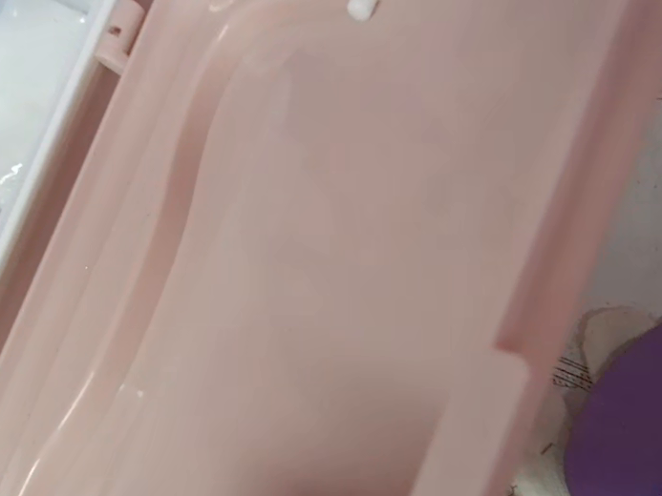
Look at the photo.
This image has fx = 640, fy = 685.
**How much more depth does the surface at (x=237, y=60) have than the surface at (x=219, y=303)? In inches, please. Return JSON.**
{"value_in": 1.1}

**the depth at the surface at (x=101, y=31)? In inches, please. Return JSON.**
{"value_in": 7.9}

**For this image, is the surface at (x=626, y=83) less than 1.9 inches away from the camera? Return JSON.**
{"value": false}

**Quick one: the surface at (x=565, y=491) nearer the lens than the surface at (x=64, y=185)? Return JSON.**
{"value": false}

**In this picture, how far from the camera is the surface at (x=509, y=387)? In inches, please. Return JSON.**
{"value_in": 3.0}

